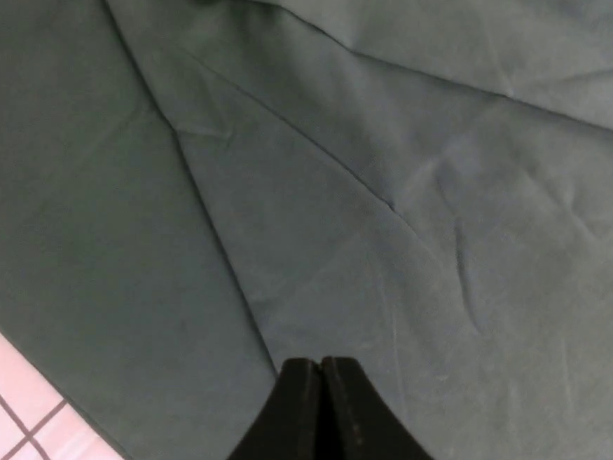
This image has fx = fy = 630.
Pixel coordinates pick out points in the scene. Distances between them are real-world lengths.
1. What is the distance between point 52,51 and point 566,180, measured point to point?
The distance is about 0.257 meters.
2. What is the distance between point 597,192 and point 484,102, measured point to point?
The distance is about 0.062 meters.
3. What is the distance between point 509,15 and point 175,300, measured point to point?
The distance is about 0.201 meters.
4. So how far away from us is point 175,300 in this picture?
Roughly 0.279 meters.
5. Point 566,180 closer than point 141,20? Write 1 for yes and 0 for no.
1
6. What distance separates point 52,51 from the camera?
Estimated at 0.327 meters.
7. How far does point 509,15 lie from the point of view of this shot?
Around 0.299 meters.
